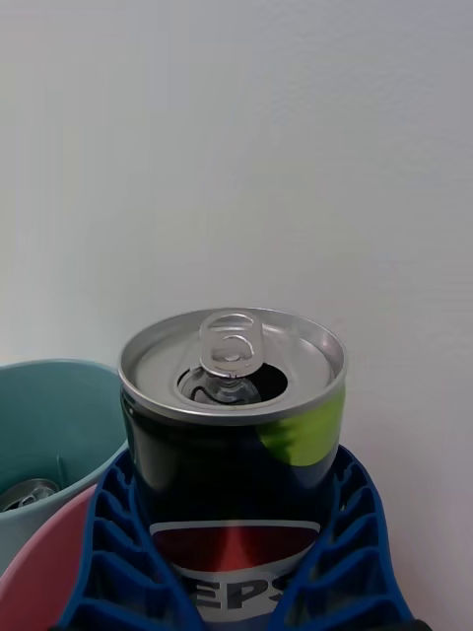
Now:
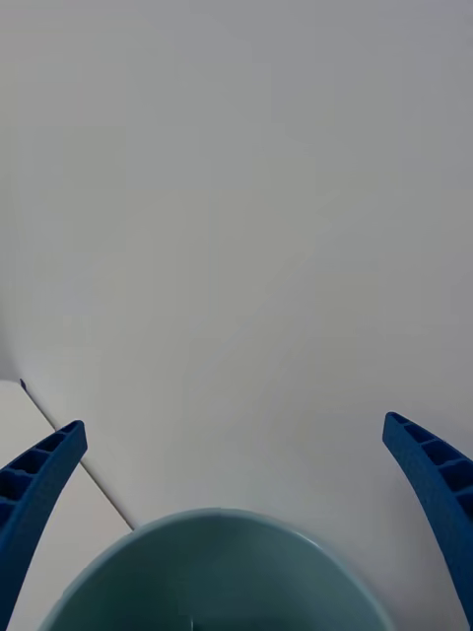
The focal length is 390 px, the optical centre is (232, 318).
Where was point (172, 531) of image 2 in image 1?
[24, 375]
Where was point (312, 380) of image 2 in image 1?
[102, 264]
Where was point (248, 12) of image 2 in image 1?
[29, 35]
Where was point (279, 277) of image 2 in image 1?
[75, 200]
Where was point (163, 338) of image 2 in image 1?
[40, 269]
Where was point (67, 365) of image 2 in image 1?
out of view
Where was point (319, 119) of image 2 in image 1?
[67, 96]
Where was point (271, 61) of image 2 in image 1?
[44, 64]
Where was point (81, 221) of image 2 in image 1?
out of view
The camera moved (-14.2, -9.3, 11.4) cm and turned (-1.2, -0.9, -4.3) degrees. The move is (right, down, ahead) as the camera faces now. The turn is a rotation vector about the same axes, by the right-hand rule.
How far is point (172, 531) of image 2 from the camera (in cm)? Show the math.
Same point in image 1: (24, 375)
Lens distortion: small
Corrected for the turn = (24, 375) rotated by (1.2, 0.9, 4.3) degrees = (29, 351)
Disparity in y = 351 - 531 = -180 px
Pixels from centre = 351 - 318 = 33 px
Depth = (focal length * move down - pixels from centre * move ahead) / disparity = (390 * (-9.3) - 33 * 11.4) / (-180) = (-3627 - 376.2) / (-180) = -4003.2 / (-180) = 22.2 cm
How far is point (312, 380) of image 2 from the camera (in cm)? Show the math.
Same point in image 1: (102, 264)
Lens distortion: small
Corrected for the turn = (102, 264) rotated by (1.2, 0.9, 4.3) degrees = (113, 247)
Disparity in x = 113 - 312 = -199 px
Pixels from centre = 113 - 232 = -119 px
Depth = (focal length * move right - pixels from centre * move ahead) / disparity = (390 * (-14.2) - (-119) * 11.4) / (-199) = (-5538 - (-1356.6)) / (-199) = -4181.4 / (-199) = 21.0 cm
